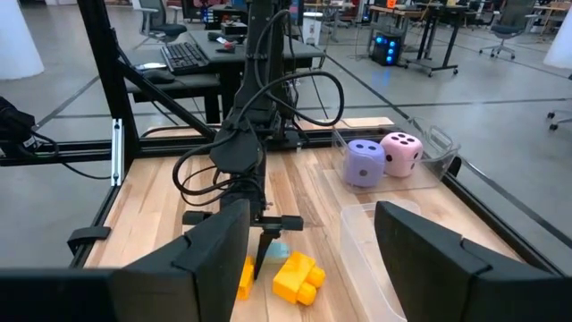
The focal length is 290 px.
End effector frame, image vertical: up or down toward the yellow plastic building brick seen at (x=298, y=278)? down
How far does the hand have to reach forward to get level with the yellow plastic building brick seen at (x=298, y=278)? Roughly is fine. around 233 millimeters
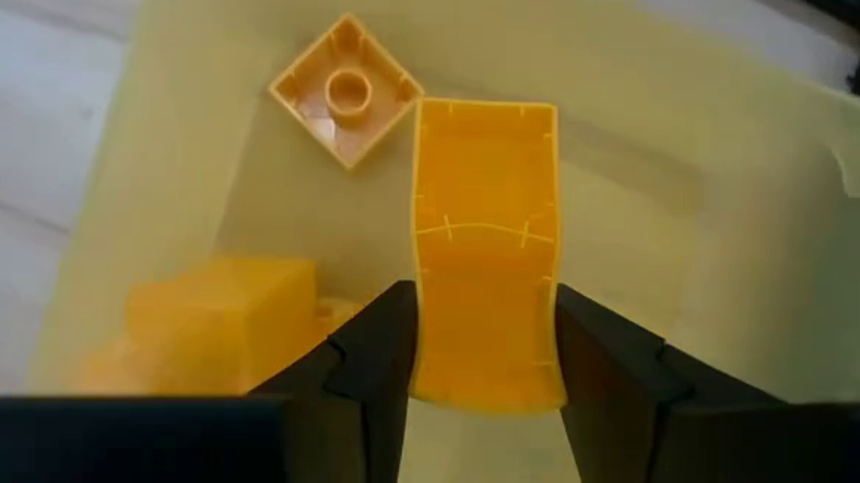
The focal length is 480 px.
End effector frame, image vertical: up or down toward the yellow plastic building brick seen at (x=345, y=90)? up
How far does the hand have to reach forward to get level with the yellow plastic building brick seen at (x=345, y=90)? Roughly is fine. around 51 millimeters
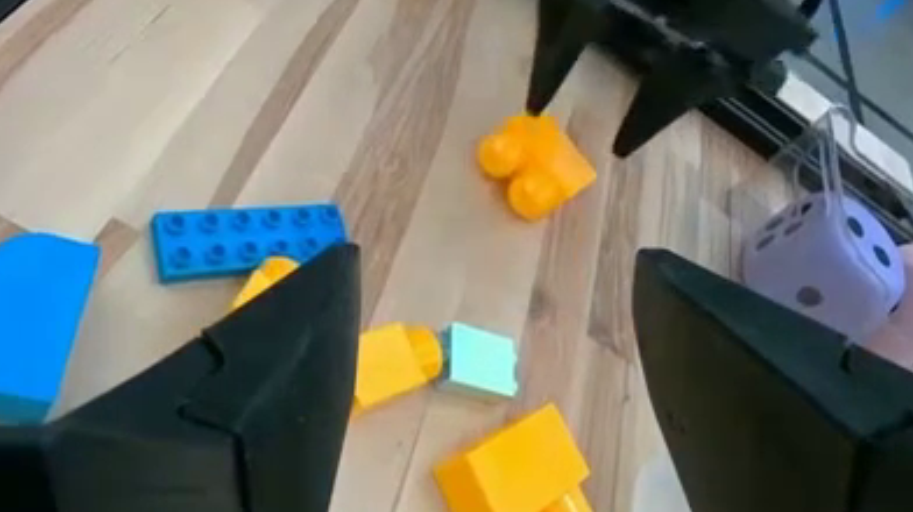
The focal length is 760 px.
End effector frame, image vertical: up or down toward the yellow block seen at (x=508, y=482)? down
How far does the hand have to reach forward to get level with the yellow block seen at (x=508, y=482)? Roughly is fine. around 171 millimeters
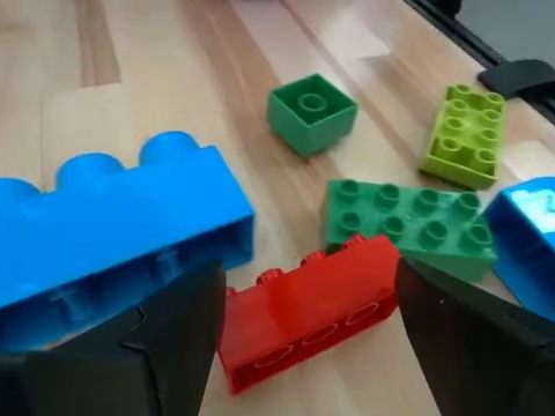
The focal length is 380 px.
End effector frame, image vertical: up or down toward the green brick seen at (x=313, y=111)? up
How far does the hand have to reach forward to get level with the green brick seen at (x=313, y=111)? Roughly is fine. around 79 millimeters
